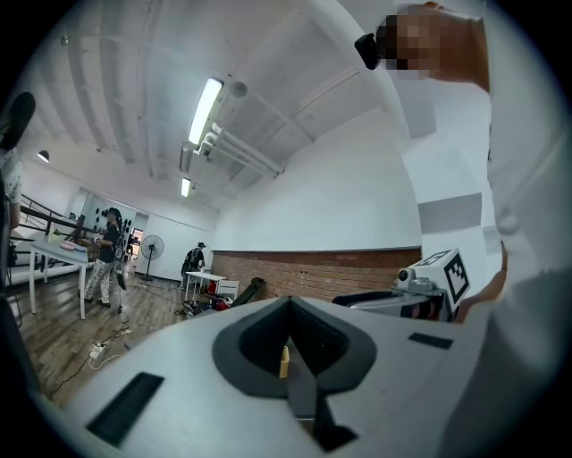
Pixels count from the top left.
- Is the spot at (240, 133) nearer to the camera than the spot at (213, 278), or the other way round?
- the spot at (240, 133)
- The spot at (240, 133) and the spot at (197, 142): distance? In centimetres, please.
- approx. 77 centimeters
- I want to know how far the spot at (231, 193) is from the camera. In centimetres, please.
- approx. 389 centimeters
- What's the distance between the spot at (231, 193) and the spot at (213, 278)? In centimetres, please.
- approx. 251 centimeters
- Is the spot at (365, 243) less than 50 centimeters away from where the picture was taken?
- no
